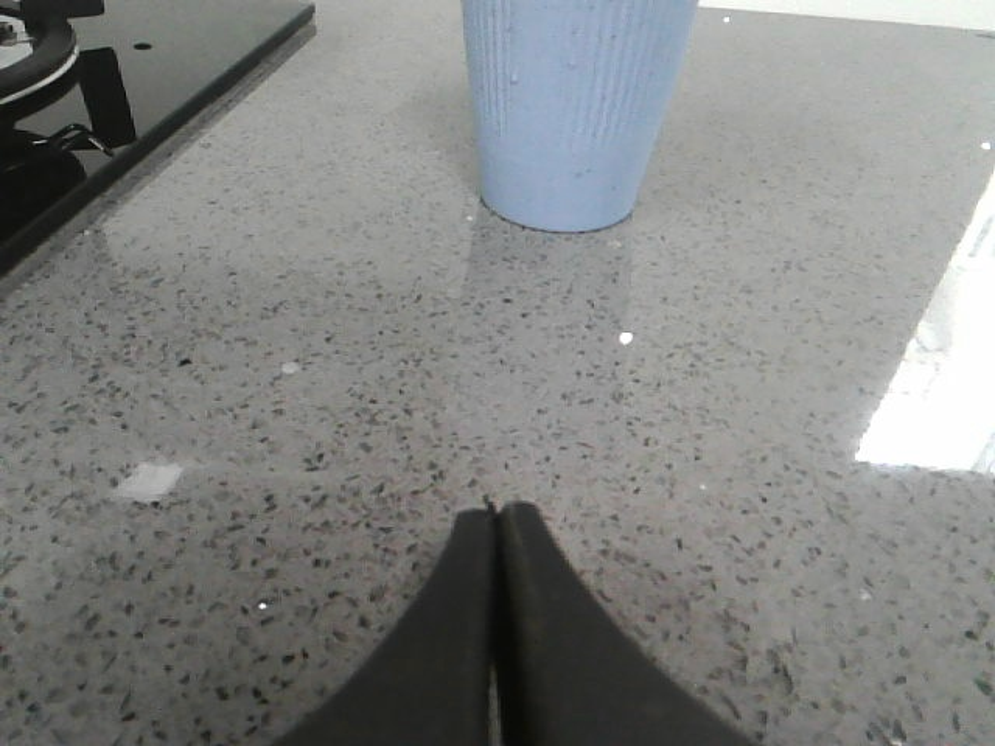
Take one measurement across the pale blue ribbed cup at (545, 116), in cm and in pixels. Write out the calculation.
Physical span ~ 6.0 cm
Edge pixels: (474, 116), (663, 116)
Span in pixels = 663 - 474 = 189 px
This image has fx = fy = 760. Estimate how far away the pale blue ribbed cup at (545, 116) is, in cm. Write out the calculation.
Depth = focal length * physical span / span in pixels = 760 * 6.0 / 189 = 24.1 cm
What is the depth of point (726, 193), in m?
0.288
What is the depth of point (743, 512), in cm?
16.4
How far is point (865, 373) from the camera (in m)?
0.205
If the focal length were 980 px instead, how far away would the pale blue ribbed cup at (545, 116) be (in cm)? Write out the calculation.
Depth = focal length * physical span / span in pixels = 980 * 6.0 / 189 = 31.1 cm
